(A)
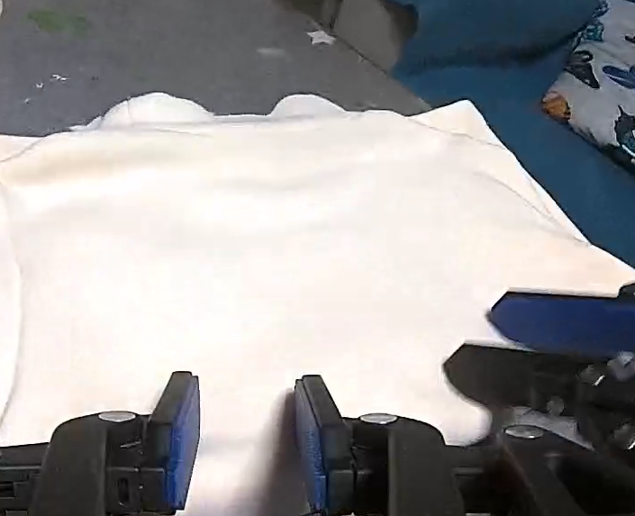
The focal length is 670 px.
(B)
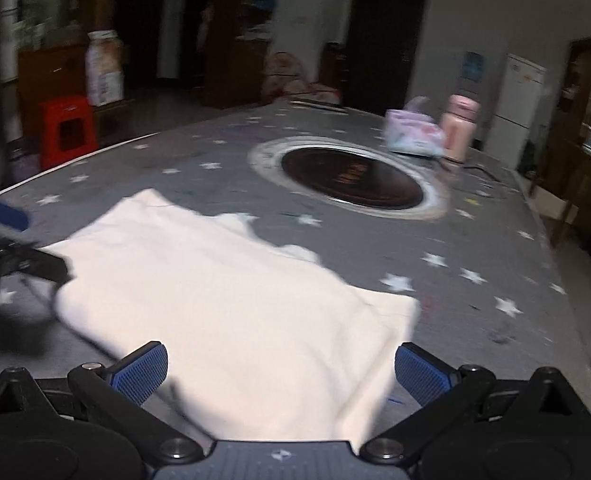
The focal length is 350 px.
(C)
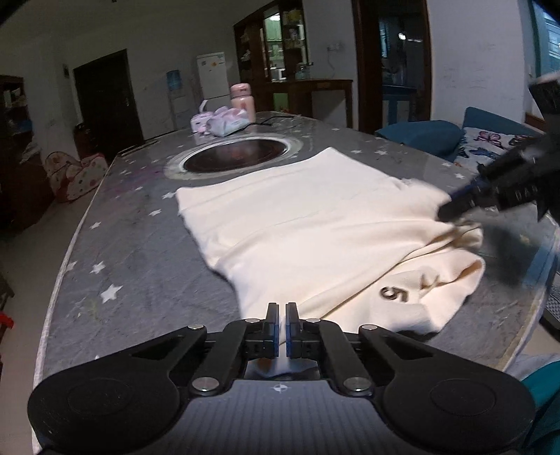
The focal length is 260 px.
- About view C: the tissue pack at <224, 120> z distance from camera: 0.69 meters.
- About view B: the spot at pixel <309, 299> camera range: 0.23 meters.
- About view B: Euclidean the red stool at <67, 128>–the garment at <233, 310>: 2.00 meters.
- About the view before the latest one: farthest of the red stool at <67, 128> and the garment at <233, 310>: The red stool.
